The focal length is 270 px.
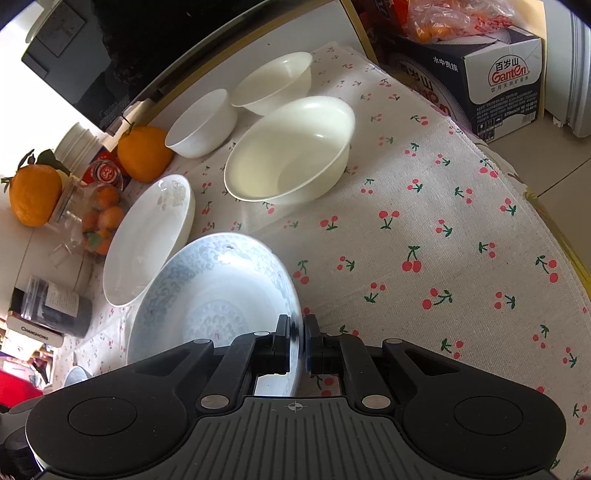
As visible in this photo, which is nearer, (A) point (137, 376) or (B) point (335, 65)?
(A) point (137, 376)

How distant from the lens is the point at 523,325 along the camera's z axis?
106mm

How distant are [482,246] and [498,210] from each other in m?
0.028

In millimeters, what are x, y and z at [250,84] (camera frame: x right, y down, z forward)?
(-63, -233, 321)

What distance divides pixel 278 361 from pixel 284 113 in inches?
8.63

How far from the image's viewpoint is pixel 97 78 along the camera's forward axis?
0.898ft

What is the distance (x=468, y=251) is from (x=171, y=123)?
494 millimetres

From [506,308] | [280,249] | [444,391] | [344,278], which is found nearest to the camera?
[444,391]

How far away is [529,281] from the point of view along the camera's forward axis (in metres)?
0.113

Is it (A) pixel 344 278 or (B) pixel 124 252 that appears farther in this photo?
(B) pixel 124 252

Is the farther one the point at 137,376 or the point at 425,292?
the point at 425,292

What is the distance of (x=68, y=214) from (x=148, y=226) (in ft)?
0.494

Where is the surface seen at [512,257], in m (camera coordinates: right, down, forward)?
(0.125, 0.001, 0.124)

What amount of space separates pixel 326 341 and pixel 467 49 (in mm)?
534

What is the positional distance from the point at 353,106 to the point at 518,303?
22.9 centimetres

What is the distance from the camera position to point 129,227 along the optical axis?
33.7 centimetres

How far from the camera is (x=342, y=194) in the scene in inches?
8.09

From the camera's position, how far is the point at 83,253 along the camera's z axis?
15.02 inches

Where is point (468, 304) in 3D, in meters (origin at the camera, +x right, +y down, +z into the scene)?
(0.095, 0.027, 0.129)

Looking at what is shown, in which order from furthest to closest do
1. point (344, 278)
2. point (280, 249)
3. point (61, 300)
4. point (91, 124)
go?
1. point (91, 124)
2. point (61, 300)
3. point (280, 249)
4. point (344, 278)

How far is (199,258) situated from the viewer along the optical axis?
201 mm

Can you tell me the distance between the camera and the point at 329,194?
211mm

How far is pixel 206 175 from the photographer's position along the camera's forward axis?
32.2cm
